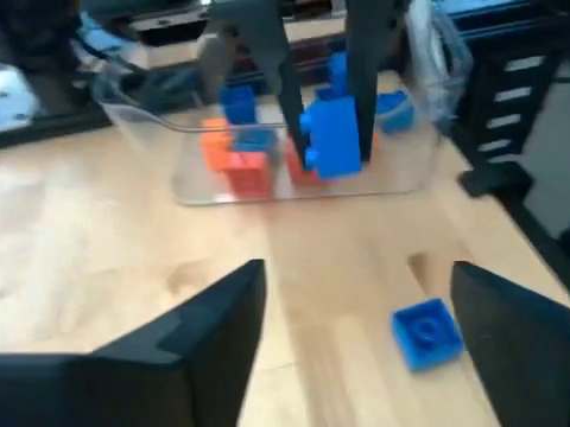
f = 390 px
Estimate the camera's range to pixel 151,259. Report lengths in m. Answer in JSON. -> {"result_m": 0.307}
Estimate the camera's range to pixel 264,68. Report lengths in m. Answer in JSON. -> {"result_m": 0.172}
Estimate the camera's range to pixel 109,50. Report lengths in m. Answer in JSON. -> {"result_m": 0.435}
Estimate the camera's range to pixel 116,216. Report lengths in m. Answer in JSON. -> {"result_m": 0.343}
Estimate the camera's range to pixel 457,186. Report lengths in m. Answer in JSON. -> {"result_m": 0.311}
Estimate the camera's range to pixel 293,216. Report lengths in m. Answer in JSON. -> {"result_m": 0.315}
